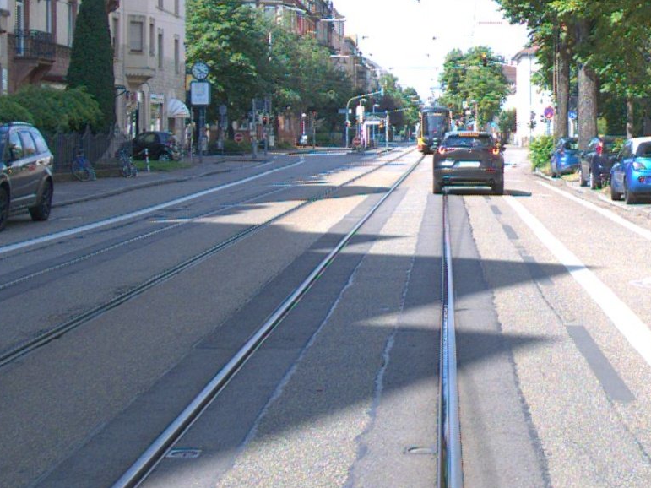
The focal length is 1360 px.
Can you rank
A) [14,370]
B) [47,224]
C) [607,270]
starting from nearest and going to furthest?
[14,370] → [607,270] → [47,224]

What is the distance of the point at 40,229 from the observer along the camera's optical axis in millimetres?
24064

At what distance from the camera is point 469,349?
9852mm

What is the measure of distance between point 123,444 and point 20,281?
8.23m

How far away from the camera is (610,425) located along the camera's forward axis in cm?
730

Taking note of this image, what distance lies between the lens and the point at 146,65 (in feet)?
246

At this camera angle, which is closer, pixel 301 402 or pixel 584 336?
pixel 301 402

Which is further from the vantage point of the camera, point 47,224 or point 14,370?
point 47,224

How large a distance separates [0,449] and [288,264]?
929cm

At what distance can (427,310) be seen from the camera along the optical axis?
39.4ft

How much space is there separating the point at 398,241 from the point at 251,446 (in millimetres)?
12454

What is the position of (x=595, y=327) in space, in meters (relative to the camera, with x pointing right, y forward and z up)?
(2.19, 10.98, -0.65)

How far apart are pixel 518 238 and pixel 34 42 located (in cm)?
4182

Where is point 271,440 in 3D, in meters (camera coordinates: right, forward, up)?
(-0.26, 7.11, -0.94)

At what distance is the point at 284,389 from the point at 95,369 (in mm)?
1508

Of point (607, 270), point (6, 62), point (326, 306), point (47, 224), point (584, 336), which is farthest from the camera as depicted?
point (6, 62)

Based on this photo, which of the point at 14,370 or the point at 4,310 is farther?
the point at 4,310

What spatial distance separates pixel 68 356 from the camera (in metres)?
9.92

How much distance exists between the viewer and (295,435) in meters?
7.27

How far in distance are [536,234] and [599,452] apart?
14.5m

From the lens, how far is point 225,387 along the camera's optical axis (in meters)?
8.74

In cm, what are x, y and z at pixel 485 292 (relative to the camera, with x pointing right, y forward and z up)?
(155, 1325, -45)

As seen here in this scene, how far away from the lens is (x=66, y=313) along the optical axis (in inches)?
484
